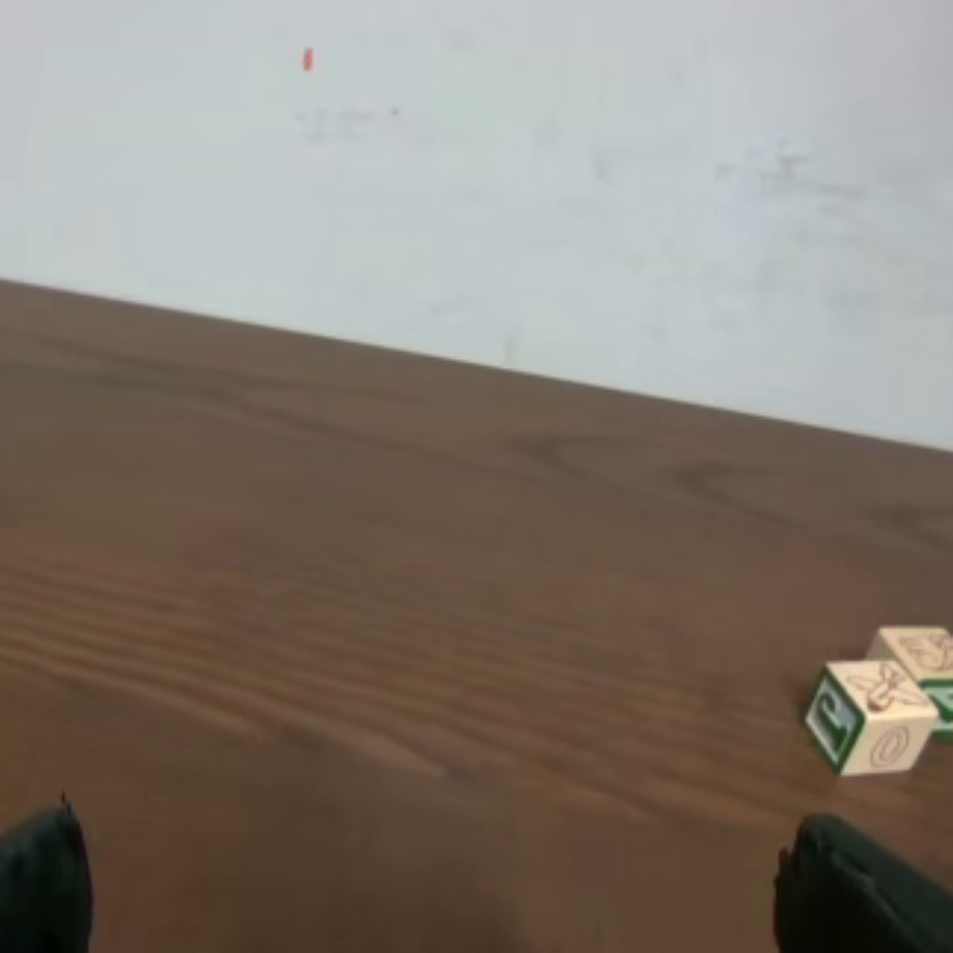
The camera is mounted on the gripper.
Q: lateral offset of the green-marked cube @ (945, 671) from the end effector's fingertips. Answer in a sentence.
Measured left/right from the fingertips, the green-marked cube @ (945, 671) sits 0.189 m right.

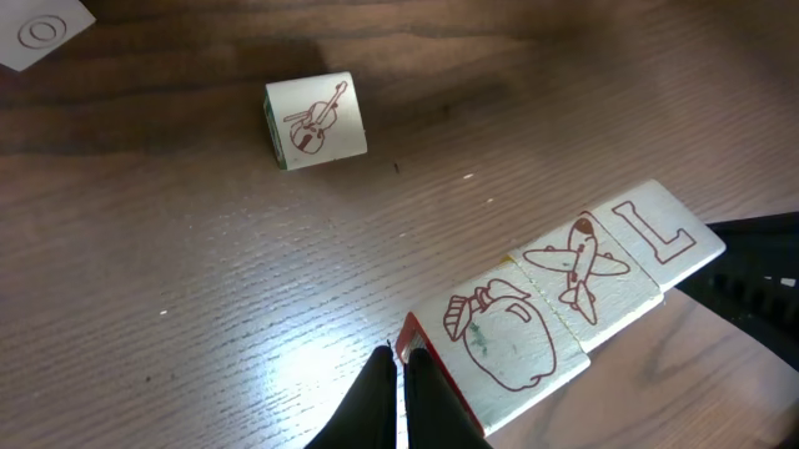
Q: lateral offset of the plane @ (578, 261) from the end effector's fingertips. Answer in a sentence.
Measured left/right from the fingertips, the plane @ (578, 261) sits 0.045 m right.

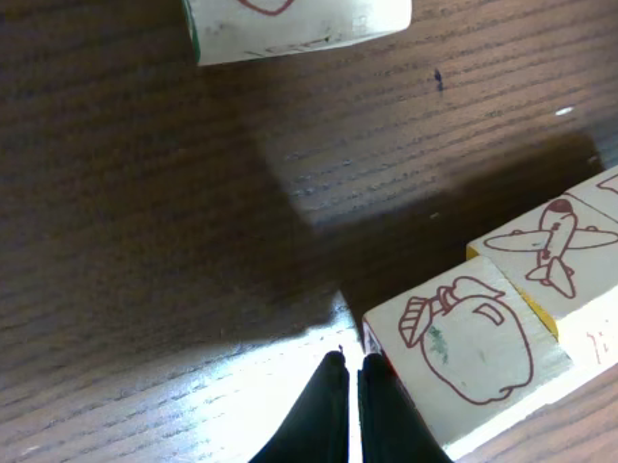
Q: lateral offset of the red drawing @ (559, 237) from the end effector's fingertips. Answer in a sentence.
Measured left/right from the fingertips, the red drawing @ (559, 237) sits 0.045 m right.

